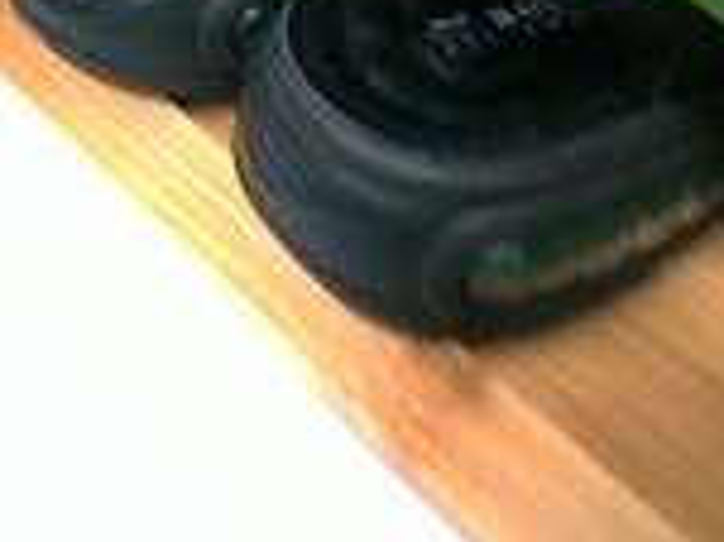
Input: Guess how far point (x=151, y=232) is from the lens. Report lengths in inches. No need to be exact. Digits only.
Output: 8
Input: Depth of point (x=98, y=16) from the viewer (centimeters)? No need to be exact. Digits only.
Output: 19
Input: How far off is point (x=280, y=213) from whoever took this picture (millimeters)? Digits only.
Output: 165
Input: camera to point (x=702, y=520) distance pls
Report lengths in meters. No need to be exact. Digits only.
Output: 0.15
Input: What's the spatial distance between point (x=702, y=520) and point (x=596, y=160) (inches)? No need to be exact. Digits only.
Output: 2
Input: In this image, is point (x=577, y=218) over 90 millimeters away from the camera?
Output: yes
